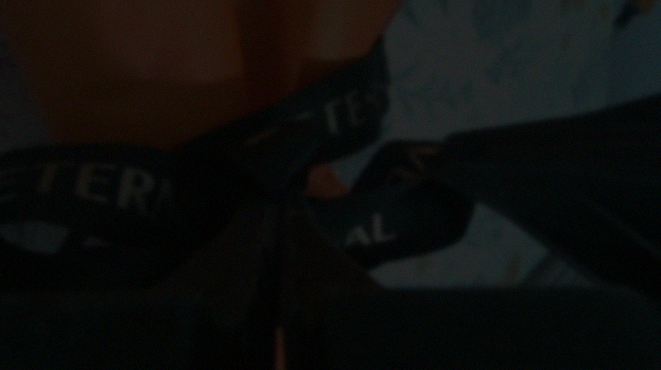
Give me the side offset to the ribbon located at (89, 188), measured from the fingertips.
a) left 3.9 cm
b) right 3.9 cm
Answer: a
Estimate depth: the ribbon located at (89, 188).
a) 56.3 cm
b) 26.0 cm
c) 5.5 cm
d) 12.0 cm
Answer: d
